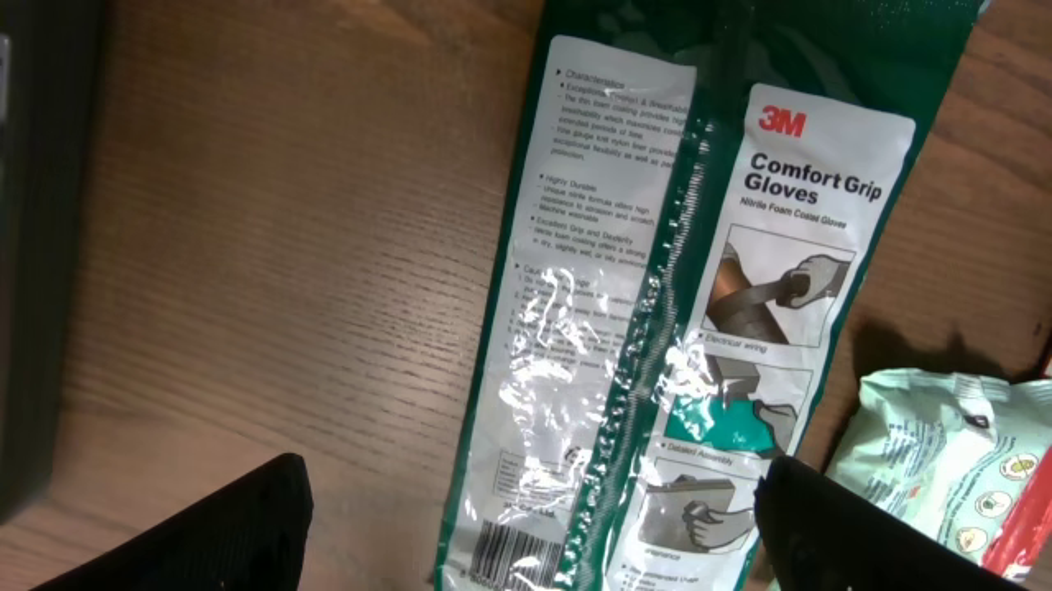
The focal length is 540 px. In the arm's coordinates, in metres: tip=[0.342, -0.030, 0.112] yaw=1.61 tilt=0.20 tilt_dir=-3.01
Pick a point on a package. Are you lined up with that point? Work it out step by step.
Package: at (729, 117)
Where the gripper would land: (533, 313)
Gap right in the image ≈ 0.064 m
Gap up in the image ≈ 0.070 m
Image right, in the arm's axes = (cos(yaw), sin(yaw)) = (cos(1.61), sin(1.61)) = (-0.039, 0.999)
Image up, in the arm's axes = (-sin(yaw), cos(yaw)) = (-0.999, -0.039)
Move = gap right * image right + gap up * image up = 0.064 * (-0.039, 0.999) + 0.070 * (-0.999, -0.039) = (-0.072, 0.061) m
New position = tip + move = (0.342, -0.030) + (-0.072, 0.061) = (0.270, 0.031) m
Distance to move = sqrt((-0.072)^2 + 0.061^2) = 0.094 m
Lined up (within 0.02 m)? 0.094 >= 0.02, so no
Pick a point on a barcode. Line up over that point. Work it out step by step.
Barcode: at (516, 558)
Where the gripper would land: (533, 313)
Gap right in the image ≈ -0.006 m
Gap up in the image ≈ -0.111 m
Image right, in the arm's axes = (cos(yaw), sin(yaw)) = (cos(1.61), sin(1.61)) = (-0.039, 0.999)
Image up, in the arm's axes = (-sin(yaw), cos(yaw)) = (-0.999, -0.039)
Move = gap right * image right + gap up * image up = -0.006 * (-0.039, 0.999) + (-0.111) * (-0.999, -0.039) = (0.111, -0.002) m
New position = tip + move = (0.342, -0.030) + (0.111, -0.002) = (0.453, -0.032) m
Distance to move = sqrt(0.111^2 + (-0.002)^2) = 0.111 m
Lined up to begin with (within 0.02 m)? 0.111 >= 0.02, so no
